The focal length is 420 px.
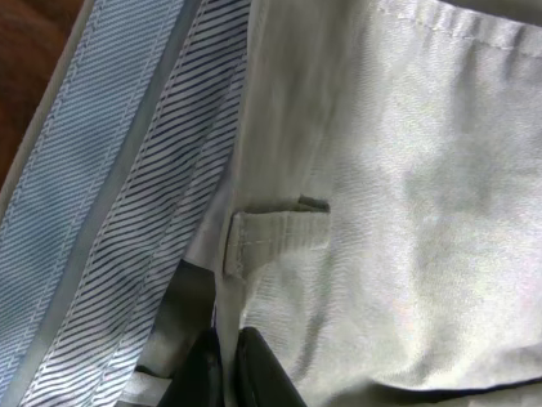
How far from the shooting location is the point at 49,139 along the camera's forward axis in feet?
0.250

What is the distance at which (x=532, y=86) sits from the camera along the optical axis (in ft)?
0.420

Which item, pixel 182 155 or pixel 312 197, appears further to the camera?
pixel 312 197

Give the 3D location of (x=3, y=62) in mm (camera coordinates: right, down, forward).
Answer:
(-49, -26, 72)

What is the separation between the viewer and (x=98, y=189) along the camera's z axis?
0.082 metres

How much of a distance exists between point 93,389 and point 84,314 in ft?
0.063

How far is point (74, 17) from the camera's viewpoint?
0.250 feet

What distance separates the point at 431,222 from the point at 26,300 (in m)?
0.109

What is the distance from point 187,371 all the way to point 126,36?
0.063 m

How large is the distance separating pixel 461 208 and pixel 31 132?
117 mm

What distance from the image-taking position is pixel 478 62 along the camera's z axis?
12.0 cm

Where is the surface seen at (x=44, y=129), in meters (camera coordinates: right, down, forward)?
(-0.043, -0.014, 0.076)

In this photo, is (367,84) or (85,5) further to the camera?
(367,84)

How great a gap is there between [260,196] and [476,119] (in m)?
0.069

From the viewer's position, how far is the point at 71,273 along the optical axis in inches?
3.27

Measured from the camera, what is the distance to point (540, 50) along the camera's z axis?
4.98 inches

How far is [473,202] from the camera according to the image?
132mm

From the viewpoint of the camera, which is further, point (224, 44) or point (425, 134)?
point (425, 134)

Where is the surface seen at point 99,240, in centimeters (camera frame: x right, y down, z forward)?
(-3.6, 0.8, 8.4)

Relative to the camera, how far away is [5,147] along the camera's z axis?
7.6 cm
